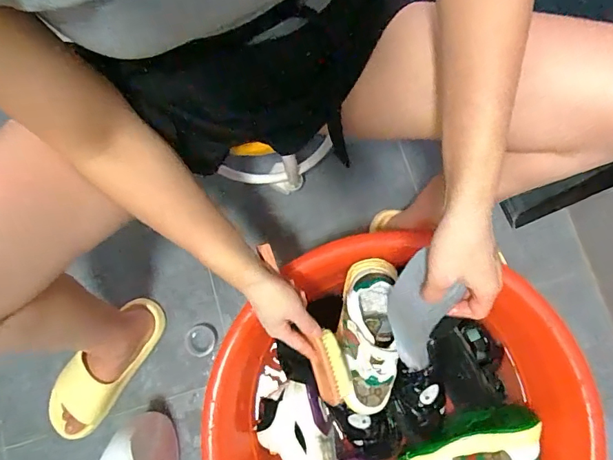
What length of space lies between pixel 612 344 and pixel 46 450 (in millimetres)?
979

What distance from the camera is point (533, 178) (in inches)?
19.83

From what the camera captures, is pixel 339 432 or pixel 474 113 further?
pixel 339 432

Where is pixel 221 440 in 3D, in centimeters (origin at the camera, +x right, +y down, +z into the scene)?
(-11.5, 28.4, 60.7)

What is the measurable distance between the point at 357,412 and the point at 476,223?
386 mm

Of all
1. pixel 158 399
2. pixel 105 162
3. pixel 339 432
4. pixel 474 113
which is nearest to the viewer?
pixel 474 113

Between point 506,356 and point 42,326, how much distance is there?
633mm

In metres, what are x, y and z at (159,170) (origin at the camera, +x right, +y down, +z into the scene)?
(-0.146, -0.059, 0.448)

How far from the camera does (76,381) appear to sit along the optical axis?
73.5 cm

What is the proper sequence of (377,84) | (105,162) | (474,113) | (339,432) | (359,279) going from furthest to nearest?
(339,432) > (359,279) > (377,84) > (105,162) > (474,113)

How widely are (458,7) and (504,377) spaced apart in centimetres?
55.4

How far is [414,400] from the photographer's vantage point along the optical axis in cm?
65.4

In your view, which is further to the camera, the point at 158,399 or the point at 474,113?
the point at 158,399

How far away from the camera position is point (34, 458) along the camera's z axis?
759mm

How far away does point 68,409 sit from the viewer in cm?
72.7

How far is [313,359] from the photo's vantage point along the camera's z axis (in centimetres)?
58.5

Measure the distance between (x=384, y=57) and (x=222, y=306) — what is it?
1.602ft

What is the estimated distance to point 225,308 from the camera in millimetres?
784

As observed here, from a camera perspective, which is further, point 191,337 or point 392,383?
point 191,337

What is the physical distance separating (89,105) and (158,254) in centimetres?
42.5

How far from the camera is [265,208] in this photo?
794mm

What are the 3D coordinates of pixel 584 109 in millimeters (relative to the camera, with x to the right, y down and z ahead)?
(246, -107, 399)

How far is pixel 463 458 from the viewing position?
64.2 centimetres
